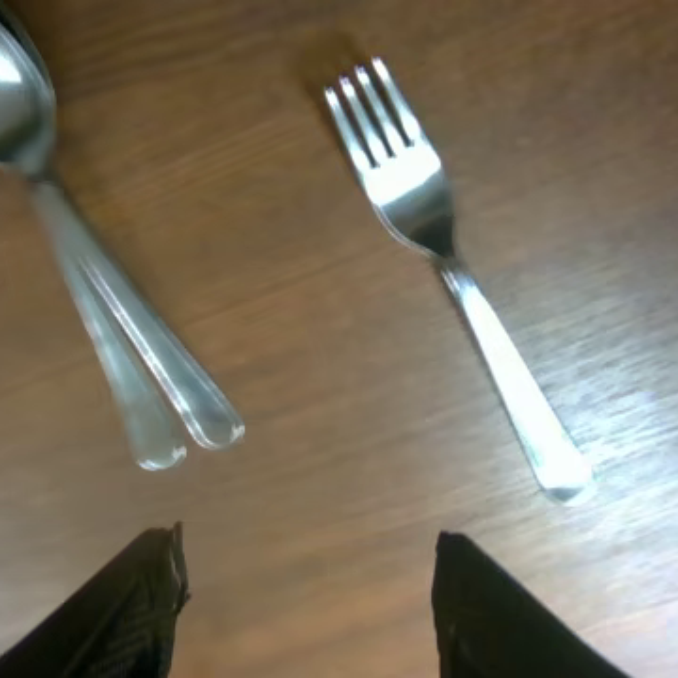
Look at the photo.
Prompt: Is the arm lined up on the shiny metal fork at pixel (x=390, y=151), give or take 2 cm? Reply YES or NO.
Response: NO

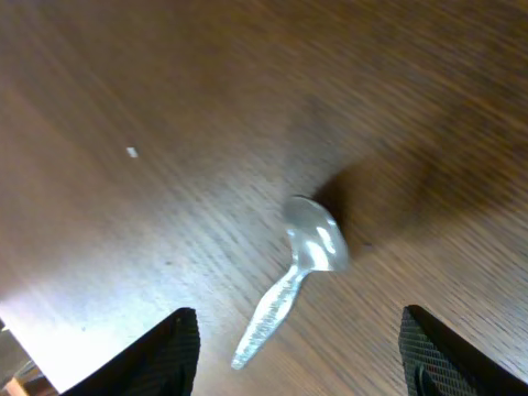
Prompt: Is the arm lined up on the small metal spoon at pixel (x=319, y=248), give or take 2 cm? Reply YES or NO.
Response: YES

